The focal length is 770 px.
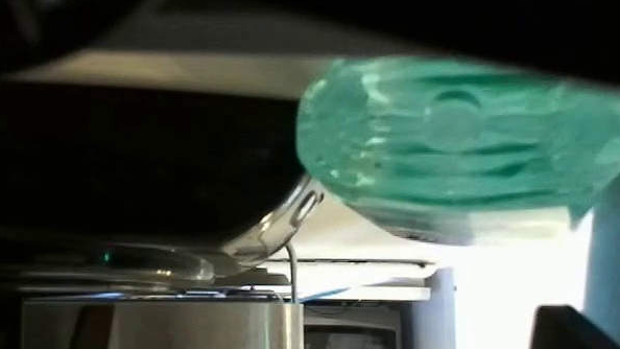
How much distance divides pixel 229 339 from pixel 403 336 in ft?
5.38

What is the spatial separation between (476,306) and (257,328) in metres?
1.38

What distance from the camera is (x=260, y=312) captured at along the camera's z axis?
506 millimetres

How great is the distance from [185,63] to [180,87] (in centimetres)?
2.2

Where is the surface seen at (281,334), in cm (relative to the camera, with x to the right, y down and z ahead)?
(-1.9, 10.7, 51.2)

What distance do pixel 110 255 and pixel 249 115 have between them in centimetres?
5.8

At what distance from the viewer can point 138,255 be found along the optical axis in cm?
21.9

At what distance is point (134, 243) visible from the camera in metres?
0.21

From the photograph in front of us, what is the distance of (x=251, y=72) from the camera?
0.673 feet

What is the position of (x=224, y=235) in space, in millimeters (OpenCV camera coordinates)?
(-25, 18, 221)

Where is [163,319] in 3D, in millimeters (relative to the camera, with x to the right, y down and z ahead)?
(-93, 93, 479)

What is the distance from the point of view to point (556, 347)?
0.513 feet

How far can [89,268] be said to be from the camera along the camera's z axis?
219 millimetres

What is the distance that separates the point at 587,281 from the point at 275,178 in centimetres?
9.0

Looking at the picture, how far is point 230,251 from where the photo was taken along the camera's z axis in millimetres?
238

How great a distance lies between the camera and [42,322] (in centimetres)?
47.7

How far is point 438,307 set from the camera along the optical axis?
1.95 meters
